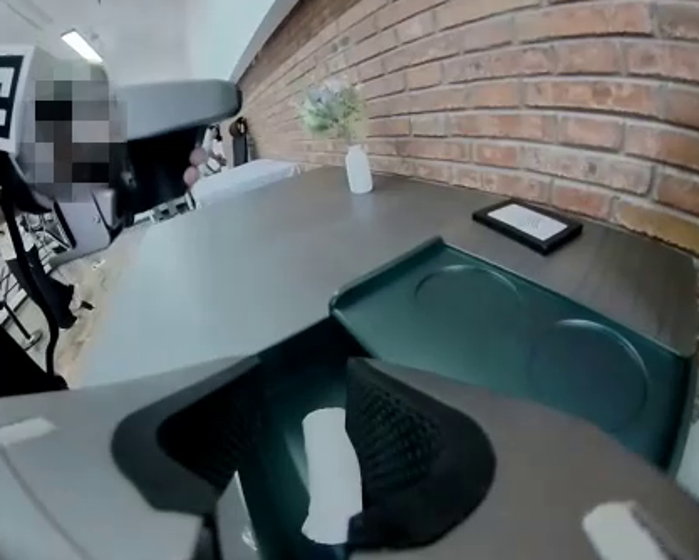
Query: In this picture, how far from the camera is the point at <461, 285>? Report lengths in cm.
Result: Approx. 21.2 centimeters
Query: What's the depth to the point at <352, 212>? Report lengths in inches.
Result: Approx. 21.6 inches
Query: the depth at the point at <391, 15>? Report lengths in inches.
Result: Approx. 16.3 inches
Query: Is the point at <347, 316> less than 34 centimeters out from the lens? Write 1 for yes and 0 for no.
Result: 1
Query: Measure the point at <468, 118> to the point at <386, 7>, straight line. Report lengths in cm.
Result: Approx. 35.4 centimeters
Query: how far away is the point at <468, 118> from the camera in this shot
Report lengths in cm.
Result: Approx. 45.4 centimeters
